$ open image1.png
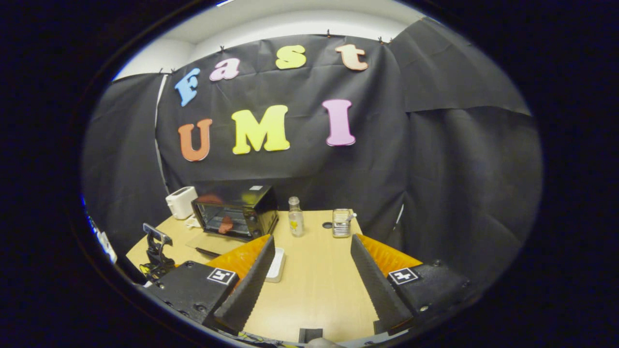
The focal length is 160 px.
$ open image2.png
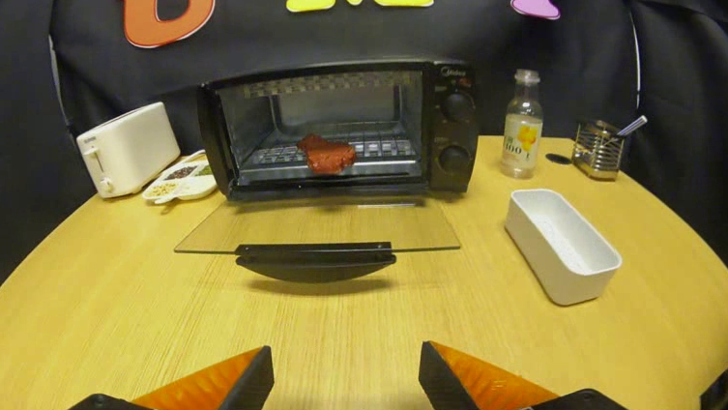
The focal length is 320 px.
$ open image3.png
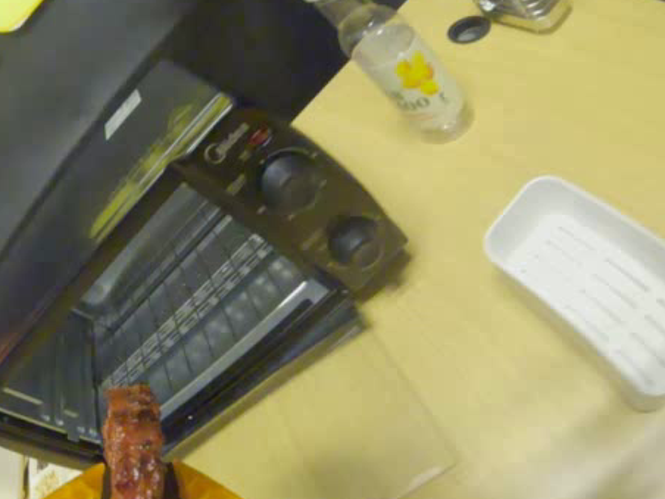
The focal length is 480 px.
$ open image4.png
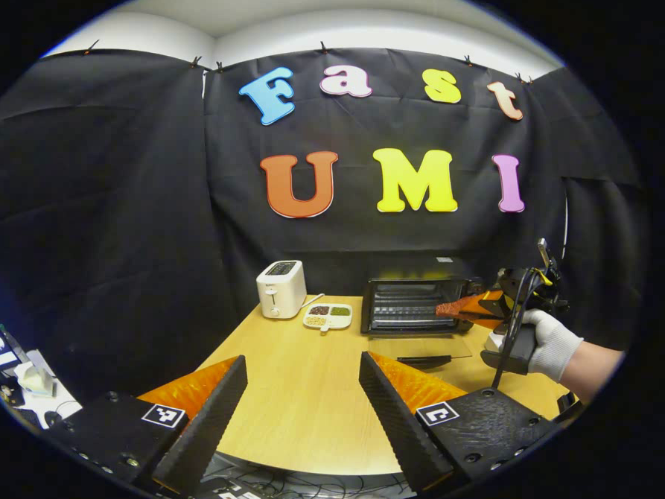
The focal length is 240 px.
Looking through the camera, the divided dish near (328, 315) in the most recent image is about 71.7 cm away.
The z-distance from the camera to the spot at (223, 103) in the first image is 78.5 cm.
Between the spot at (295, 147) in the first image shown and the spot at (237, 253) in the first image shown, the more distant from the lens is the spot at (295, 147) in the first image shown.
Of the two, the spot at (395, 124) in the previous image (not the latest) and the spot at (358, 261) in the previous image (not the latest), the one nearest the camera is the spot at (358, 261) in the previous image (not the latest).
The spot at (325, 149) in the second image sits 38.3 cm from the camera.
